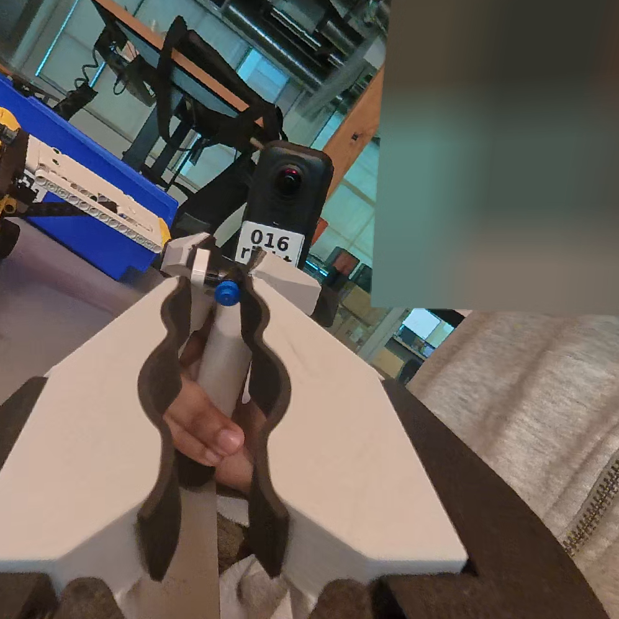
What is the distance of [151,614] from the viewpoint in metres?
0.176

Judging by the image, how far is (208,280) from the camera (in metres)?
0.148

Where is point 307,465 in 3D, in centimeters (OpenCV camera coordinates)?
(-0.1, 2.4, 7.7)

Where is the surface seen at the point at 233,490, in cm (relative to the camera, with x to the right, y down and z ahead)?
(-5.1, 11.2, 30.2)

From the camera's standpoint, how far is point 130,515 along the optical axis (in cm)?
6.4

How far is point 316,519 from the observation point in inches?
2.71

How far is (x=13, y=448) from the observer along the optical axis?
0.071 m

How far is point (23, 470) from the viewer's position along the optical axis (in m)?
0.068

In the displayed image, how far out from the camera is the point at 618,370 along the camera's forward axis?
0.771 ft

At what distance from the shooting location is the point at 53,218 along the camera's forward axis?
0.497 metres

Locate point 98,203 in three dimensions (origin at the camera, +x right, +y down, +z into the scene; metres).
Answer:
(-0.152, -0.075, 0.333)

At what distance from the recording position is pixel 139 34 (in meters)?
1.598
